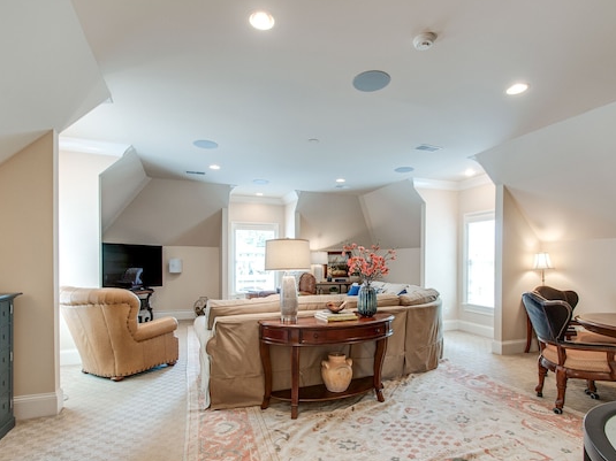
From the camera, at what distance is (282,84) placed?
272 centimetres

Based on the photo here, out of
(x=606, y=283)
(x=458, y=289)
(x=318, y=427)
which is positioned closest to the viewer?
(x=318, y=427)

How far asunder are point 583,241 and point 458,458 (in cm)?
366

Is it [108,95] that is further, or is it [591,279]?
[591,279]

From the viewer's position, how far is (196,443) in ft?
7.94

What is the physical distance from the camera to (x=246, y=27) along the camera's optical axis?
202 cm

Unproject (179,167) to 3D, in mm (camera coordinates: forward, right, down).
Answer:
(5316, -1960, -964)

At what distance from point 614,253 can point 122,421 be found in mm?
5456

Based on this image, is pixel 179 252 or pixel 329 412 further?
pixel 179 252

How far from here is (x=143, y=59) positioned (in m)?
2.36

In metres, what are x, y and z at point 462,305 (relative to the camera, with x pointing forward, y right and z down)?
(6.16, 2.73, 1.32)

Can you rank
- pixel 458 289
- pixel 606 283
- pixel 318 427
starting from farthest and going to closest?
1. pixel 458 289
2. pixel 606 283
3. pixel 318 427

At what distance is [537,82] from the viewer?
8.62 feet

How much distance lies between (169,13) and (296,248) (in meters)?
1.81

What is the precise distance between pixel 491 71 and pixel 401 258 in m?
4.89

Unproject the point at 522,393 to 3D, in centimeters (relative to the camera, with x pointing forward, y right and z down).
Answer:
(329, 202, 154)

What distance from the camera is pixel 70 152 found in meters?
4.15

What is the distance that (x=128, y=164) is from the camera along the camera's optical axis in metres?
4.75

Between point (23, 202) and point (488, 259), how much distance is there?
6068mm

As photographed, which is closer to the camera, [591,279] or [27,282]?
[27,282]

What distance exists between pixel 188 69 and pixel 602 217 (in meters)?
4.66

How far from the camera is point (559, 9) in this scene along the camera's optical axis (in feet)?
6.01

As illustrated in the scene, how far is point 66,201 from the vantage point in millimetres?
4112
